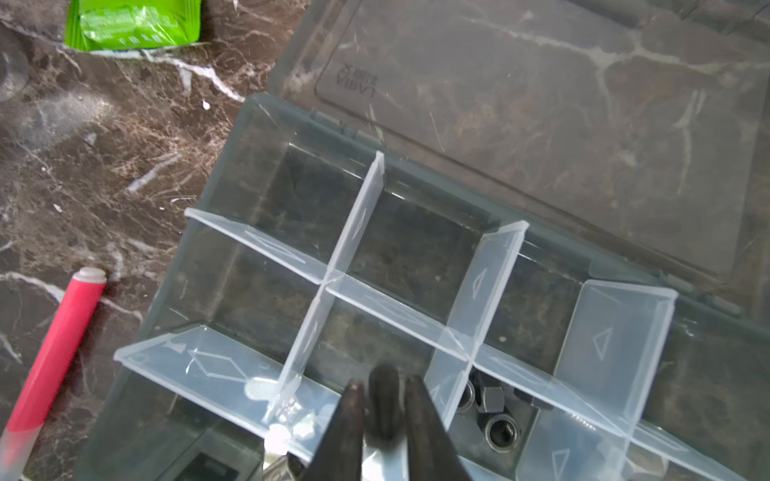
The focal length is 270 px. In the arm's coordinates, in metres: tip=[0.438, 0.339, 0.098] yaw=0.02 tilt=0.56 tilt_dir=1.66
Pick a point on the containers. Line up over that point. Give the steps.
Containers: at (417, 245)
Where the gripper would land: (382, 392)
Offset right in the image ≈ 0.020 m
Offset up in the image ≈ 0.054 m
Image right, in the arm's axes = (cos(yaw), sin(yaw)) = (cos(0.02), sin(0.02)) = (1.000, 0.020)
Image up, in the arm's axes = (-sin(yaw), cos(yaw)) = (-0.020, 1.000)
Move = offset right × image right + offset up × image up = 0.020 × (1.000, 0.020) + 0.054 × (-0.020, 1.000) = (0.019, 0.054) m
New position = tip + move = (0.438, 0.339) + (0.019, 0.054) = (0.457, 0.393) m
Distance to move = √(0.019² + 0.054²) = 0.057 m
Lined up already (within 0.02 m)? 0.057 ≥ 0.02, so no
